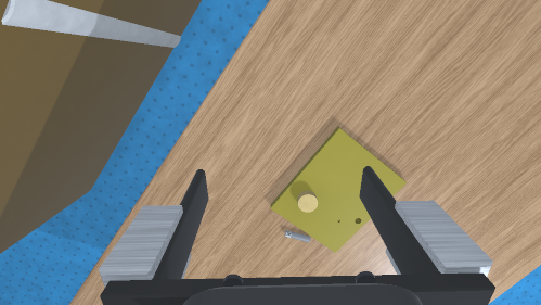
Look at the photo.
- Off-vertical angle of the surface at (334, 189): 90°
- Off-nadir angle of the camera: 17°
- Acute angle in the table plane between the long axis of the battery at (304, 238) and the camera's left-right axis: 16°
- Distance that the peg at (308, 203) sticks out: 1.4 centimetres
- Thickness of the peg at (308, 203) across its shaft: 3.1 centimetres
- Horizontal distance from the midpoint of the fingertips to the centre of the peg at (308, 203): 15.7 centimetres
